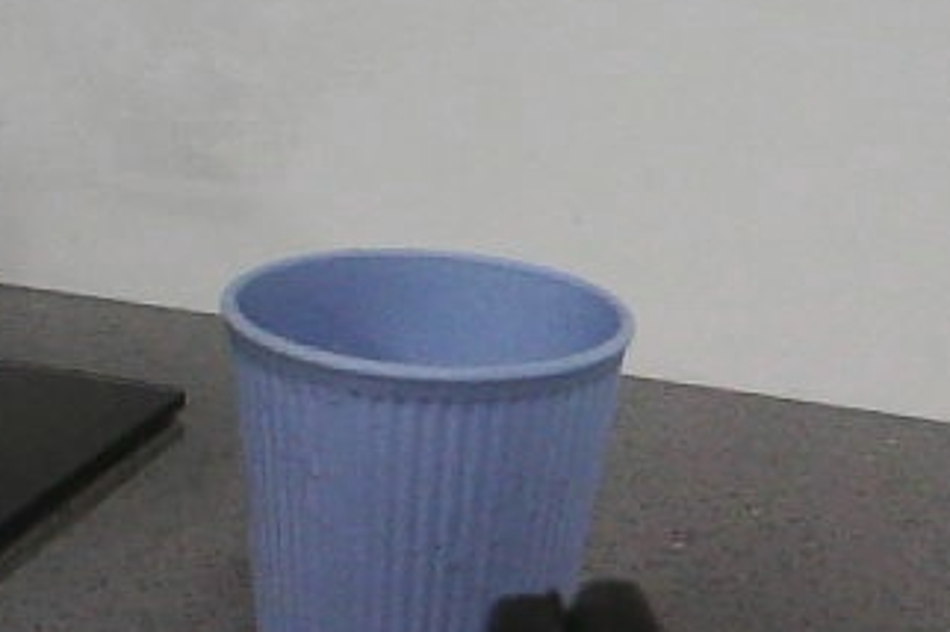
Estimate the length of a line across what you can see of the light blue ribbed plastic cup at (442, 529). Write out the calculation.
True span ≈ 6.6 cm
Opposite edges: (251, 550), (591, 513)
Apparent span = sqrt((591 - 251)^2 + (550 - 513)^2) = 342 px
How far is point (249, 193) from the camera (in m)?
0.598
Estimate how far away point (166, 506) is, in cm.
43.8
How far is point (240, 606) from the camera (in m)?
0.383
